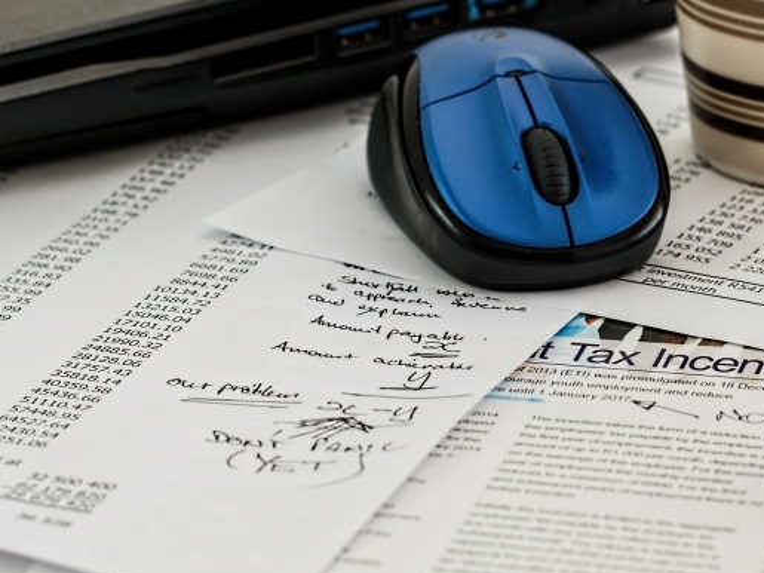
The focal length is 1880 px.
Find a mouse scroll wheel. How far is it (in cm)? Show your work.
Position in the image: (549, 165)
Opposite edges: (534, 128), (565, 204)
Apparent size = sqrt((565 - 534)**2 + (204 - 128)**2) = 82 px
True size ~ 1.7 cm
Depth = focal length * true size / apparent size = 1880 * 1.7 / 82 = 39.0 cm
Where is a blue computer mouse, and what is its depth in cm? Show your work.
Position in the image: (516, 162)
Opposite edges: (383, 94), (659, 233)
Apparent size = sqrt((659 - 383)**2 + (233 - 94)**2) = 309 px
True size ~ 6.6 cm
Depth = focal length * true size / apparent size = 1880 * 6.6 / 309 = 40.2 cm
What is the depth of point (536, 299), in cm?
39.7
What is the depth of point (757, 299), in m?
0.397
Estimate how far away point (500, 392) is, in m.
0.371
